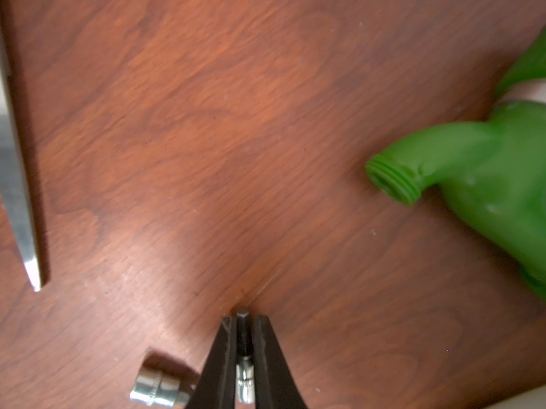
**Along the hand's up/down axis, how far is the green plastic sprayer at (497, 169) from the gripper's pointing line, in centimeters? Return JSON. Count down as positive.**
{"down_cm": -6.3}

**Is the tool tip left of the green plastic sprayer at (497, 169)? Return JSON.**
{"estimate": true}

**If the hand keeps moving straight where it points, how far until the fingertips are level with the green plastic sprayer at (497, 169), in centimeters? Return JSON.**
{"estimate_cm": 1.0}

